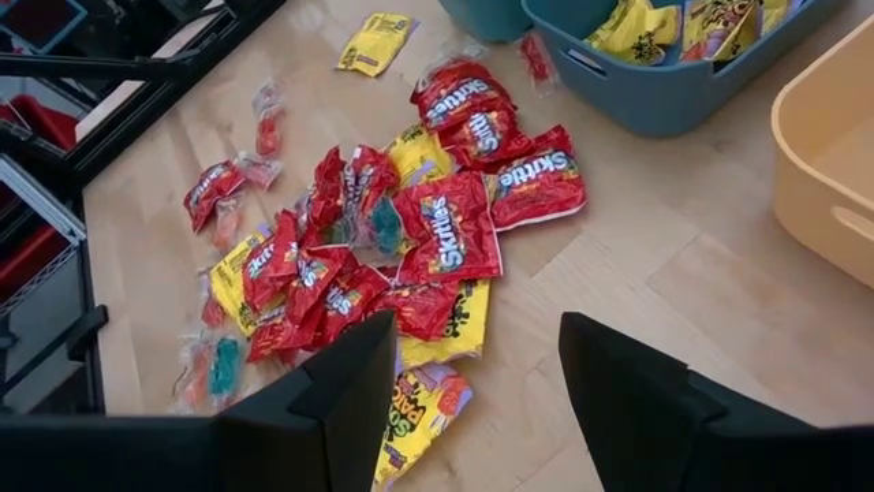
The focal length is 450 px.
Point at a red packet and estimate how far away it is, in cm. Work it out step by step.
Position in the image: (541, 185)
Opposite edges: (494, 189), (577, 166)
Size in the image = √((577 − 494)² + (189 − 166)²) = 86 px
Physical size ≈ 5.9 cm
Distance = focal length × physical size ÷ size in the image = 450 × 5.9 ÷ 86 = 30.9 cm
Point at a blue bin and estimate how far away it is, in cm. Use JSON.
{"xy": [660, 100], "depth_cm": 25.5}
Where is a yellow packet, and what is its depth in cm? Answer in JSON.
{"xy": [374, 45], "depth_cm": 47.1}
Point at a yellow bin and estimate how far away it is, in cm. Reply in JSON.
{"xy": [824, 104], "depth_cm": 21.8}
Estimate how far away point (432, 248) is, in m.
0.309
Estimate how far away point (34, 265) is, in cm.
150.8
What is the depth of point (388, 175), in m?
0.371
